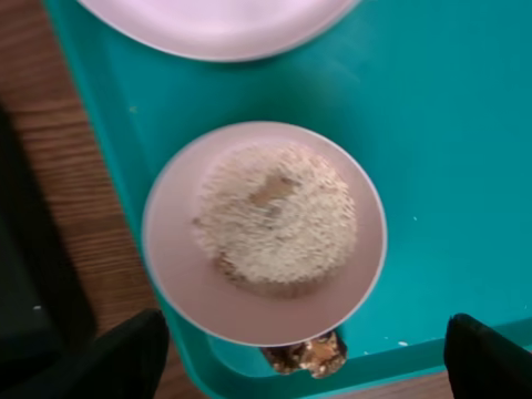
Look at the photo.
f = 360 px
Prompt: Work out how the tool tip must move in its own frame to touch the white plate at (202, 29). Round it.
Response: Shift 6 cm left, 7 cm up and 14 cm forward.

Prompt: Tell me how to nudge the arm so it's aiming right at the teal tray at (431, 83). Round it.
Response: Roughly 7 cm right and 4 cm up.

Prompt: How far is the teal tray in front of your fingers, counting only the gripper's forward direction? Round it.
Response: Still 14 cm.

